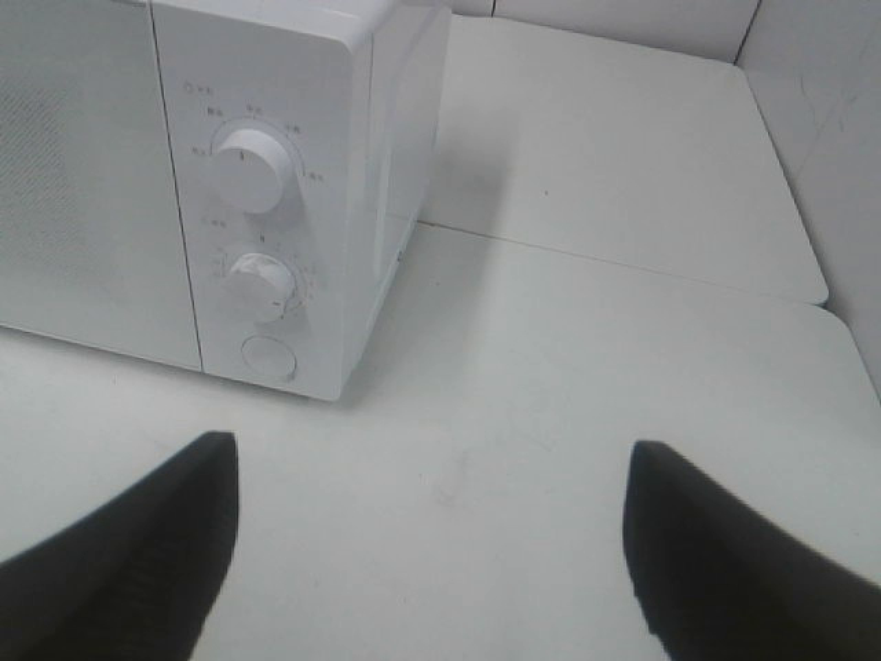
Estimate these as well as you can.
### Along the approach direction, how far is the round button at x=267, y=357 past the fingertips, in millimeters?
289

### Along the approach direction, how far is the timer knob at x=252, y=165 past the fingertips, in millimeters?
224

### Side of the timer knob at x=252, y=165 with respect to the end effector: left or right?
left

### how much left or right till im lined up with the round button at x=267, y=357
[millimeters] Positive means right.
-102

